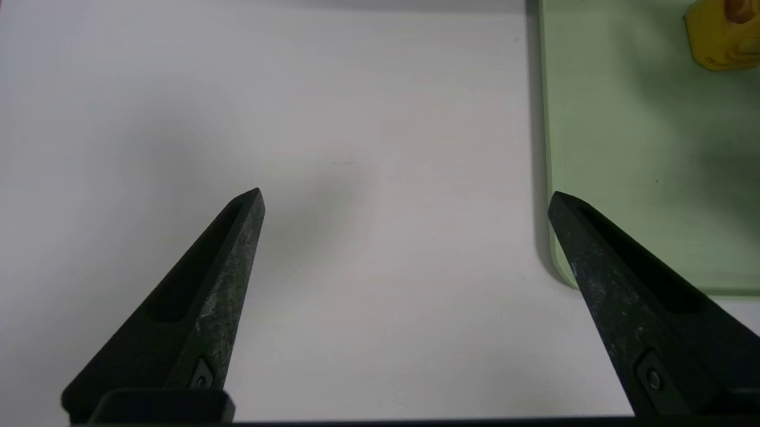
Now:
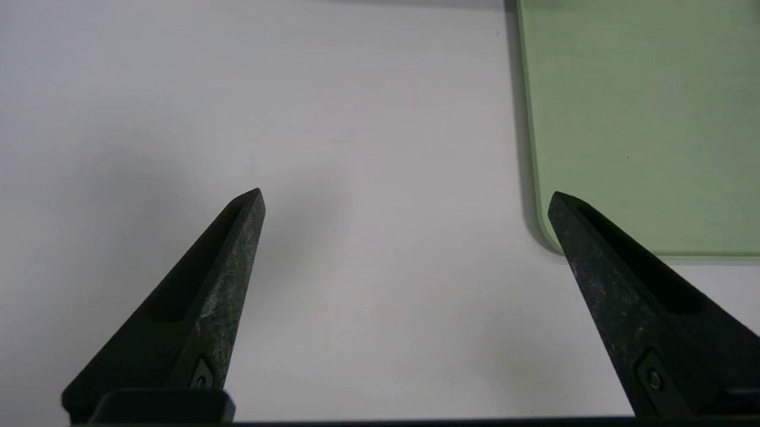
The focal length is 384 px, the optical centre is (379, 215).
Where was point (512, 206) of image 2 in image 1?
[523, 231]
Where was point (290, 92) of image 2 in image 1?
[291, 106]
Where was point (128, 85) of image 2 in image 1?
[129, 101]
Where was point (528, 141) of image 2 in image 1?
[544, 159]
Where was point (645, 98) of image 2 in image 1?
[681, 110]
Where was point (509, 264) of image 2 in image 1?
[517, 294]
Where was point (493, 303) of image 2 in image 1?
[497, 335]
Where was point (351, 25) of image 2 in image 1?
[356, 31]
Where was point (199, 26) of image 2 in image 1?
[200, 36]
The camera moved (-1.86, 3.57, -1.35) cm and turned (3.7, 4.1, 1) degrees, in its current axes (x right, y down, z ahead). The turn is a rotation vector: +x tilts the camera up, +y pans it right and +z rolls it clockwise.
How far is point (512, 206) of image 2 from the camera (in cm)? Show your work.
Match in image 1: (523, 231)
Lens distortion: small
Without the rotation = (523, 231) rotated by (-3.7, -4.1, -1) degrees = (493, 253)
Disparity in y = 253 - 206 = 47 px
Pixels from centre = 253 - 215 = 38 px
Depth = (focal length * move down - pixels from centre * move ahead) / disparity = (384 * 3.57 - 38 * (-1.35)) / 47 = (1370.88 - (-51.3)) / 47 = 1422.18 / 47 = 30.3 cm
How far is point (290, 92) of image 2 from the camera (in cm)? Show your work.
Match in image 1: (291, 106)
Lens distortion: small
Without the rotation = (291, 106) rotated by (-3.7, -4.1, -1) degrees = (262, 132)
Disparity in y = 132 - 92 = 40 px
Pixels from centre = 132 - 215 = -83 px
Depth = (focal length * move down - pixels from centre * move ahead) / disparity = (384 * 3.57 - (-83) * (-1.35)) / 40 = (1370.88 - 112.05) / 40 = 1258.83 / 40 = 31.5 cm
